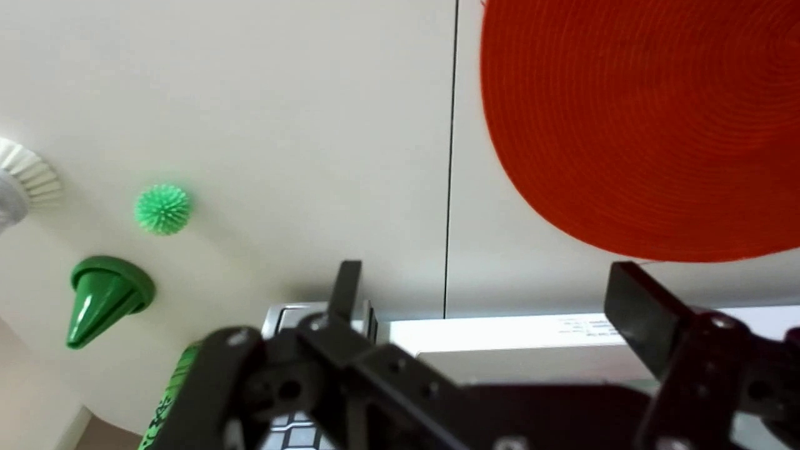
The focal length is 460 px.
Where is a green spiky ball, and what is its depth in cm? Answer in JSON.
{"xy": [163, 209], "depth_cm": 34.1}
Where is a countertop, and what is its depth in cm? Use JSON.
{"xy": [312, 112], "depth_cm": 31.4}
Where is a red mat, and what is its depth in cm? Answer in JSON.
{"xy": [656, 125], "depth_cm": 30.6}
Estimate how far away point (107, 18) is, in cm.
28.0
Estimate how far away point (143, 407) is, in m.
0.59
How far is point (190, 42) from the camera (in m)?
0.29
